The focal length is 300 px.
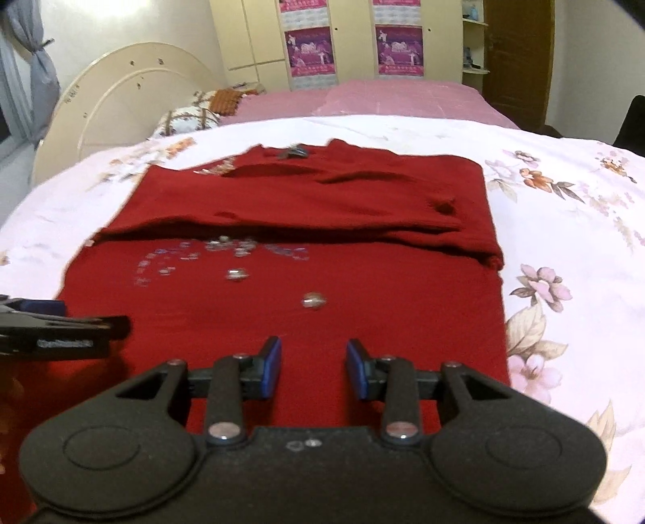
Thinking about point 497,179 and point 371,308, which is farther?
point 497,179

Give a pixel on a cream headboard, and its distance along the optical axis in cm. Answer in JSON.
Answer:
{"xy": [120, 100], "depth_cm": 116.6}

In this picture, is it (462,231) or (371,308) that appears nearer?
(371,308)

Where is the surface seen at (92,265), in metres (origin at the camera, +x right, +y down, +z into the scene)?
(-0.253, -0.010, 0.272)

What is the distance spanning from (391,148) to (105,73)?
5.277 feet

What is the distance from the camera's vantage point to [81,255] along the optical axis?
0.281 m

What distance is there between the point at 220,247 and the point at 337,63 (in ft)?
8.327

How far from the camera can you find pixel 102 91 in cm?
102.7

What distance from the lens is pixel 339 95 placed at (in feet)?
4.772

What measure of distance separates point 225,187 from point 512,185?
339 mm

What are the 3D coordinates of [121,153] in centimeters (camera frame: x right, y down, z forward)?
(-47.7, -29.8, 58.1)

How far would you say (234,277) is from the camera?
0.760 ft

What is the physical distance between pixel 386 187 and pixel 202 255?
0.602 feet

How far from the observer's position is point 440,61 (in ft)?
6.173

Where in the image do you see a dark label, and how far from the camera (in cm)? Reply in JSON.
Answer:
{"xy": [294, 152], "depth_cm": 38.1}

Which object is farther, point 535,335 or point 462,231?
point 462,231

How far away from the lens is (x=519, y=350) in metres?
0.165

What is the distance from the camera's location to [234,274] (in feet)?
0.770

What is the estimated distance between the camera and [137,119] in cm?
131.7
